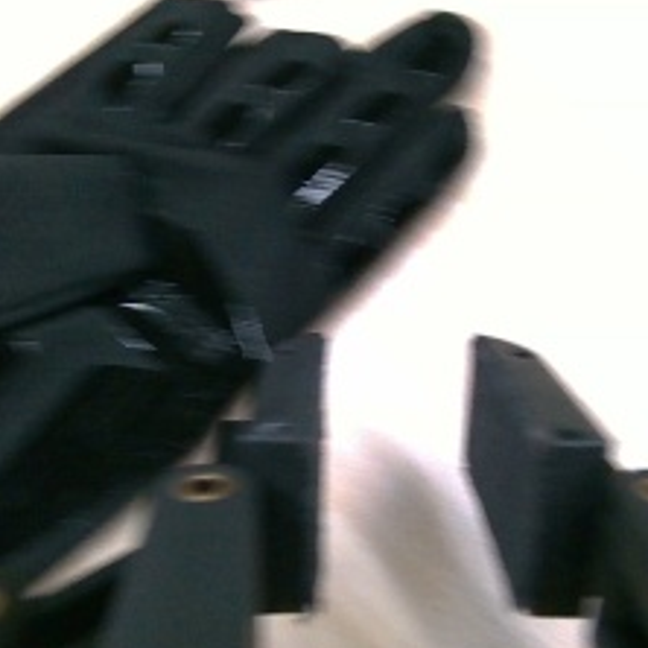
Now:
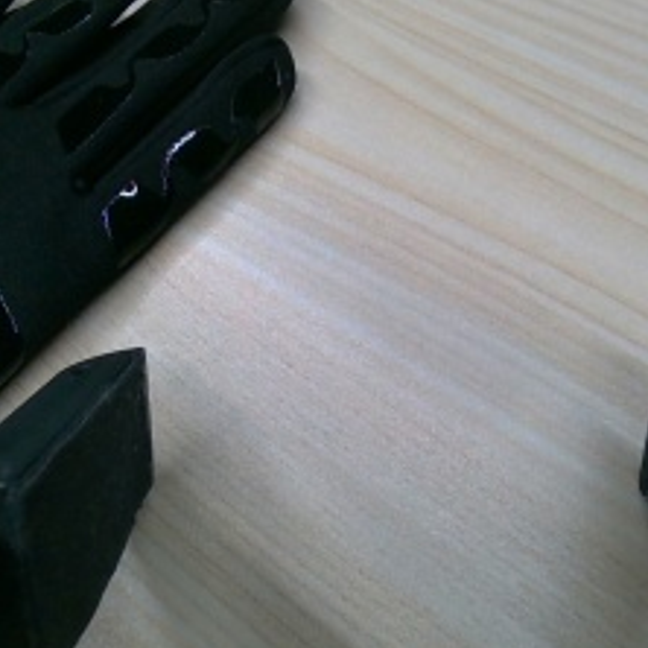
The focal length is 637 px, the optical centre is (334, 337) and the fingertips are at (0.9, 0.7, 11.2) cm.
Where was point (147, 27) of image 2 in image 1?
[353, 91]
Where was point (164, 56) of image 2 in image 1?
[368, 121]
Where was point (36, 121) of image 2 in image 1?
[263, 168]
